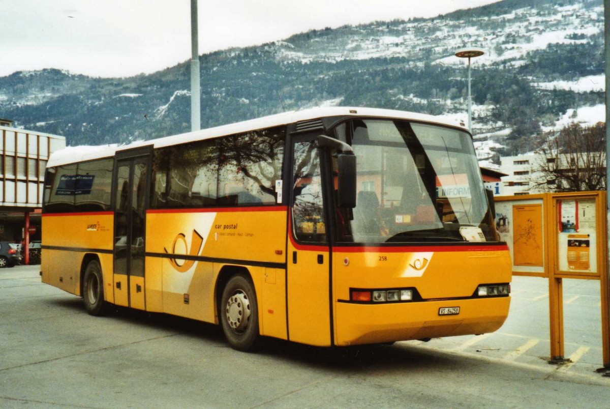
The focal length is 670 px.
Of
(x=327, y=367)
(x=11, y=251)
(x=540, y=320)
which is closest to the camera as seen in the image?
(x=327, y=367)

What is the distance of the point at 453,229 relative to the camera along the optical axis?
732 centimetres

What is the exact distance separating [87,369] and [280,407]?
8.90ft

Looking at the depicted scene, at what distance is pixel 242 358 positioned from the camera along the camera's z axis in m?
8.09

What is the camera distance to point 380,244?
685 cm

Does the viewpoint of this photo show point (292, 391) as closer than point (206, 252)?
Yes

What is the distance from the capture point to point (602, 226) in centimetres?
765

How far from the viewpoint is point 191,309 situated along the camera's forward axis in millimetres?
9484

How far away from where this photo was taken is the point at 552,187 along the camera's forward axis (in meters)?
56.6

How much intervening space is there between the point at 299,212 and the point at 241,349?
6.88 ft

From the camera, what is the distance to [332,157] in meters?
7.23

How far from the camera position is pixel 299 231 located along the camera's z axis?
24.6 feet

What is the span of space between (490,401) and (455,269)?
1602mm

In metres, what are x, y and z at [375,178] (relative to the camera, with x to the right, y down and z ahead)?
(0.75, -0.27, 7.14)

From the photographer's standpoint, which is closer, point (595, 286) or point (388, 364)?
point (388, 364)

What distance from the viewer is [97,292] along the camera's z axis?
1227 centimetres

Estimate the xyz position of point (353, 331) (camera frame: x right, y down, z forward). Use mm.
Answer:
(497, 1298, 6832)

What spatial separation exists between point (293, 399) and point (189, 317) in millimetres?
3866

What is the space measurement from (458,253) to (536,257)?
159cm

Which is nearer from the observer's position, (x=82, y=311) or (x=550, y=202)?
(x=550, y=202)

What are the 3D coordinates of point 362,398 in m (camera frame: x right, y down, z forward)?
(0.52, 1.77, 6.09)

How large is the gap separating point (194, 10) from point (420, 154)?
8.32 m

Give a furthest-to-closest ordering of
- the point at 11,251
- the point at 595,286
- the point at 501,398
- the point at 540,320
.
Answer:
the point at 11,251
the point at 595,286
the point at 540,320
the point at 501,398
